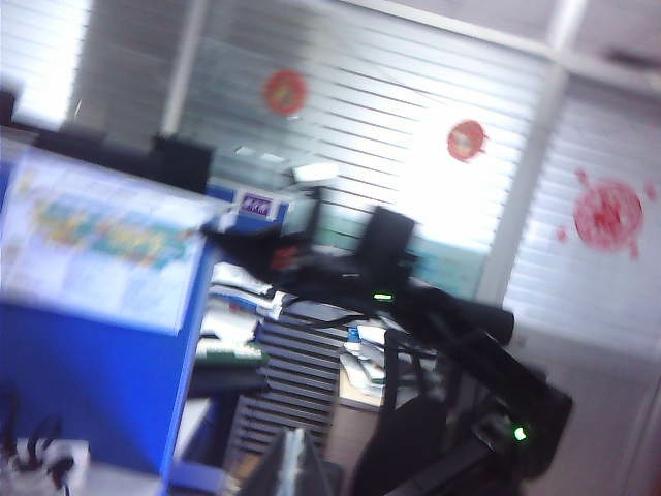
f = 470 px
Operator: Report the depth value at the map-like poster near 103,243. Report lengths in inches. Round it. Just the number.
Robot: 27
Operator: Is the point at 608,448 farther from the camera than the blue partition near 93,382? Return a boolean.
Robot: true
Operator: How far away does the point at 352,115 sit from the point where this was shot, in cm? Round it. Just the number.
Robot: 160
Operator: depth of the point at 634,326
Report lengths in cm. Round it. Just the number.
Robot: 175
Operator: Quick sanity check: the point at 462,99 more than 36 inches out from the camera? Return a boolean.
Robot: true
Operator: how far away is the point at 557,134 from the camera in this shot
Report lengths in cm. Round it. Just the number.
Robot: 165
